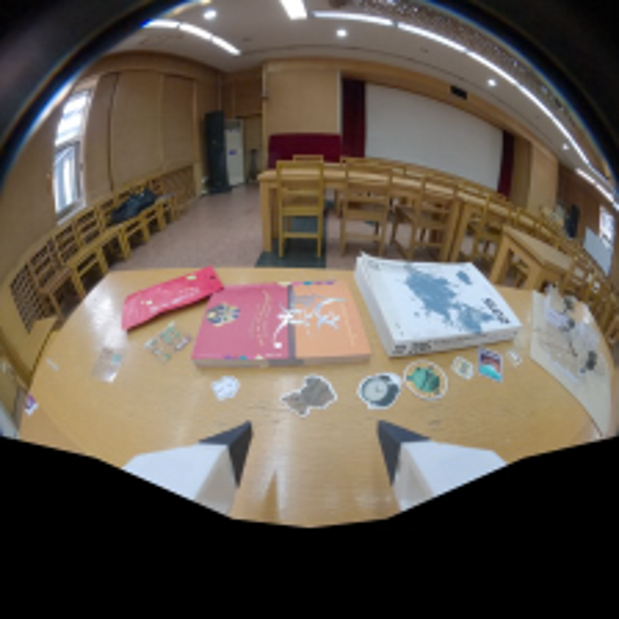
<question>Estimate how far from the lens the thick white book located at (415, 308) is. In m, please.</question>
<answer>Maybe 0.334 meters.</answer>
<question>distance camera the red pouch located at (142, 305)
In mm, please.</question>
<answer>I'd say 363 millimeters.</answer>
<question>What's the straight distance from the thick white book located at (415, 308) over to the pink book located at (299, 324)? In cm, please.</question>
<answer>approx 17.2 centimeters</answer>
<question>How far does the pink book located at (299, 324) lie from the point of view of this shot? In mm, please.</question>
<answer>327 millimeters.</answer>
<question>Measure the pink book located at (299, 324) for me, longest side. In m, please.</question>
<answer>My estimate is 0.228 meters.</answer>
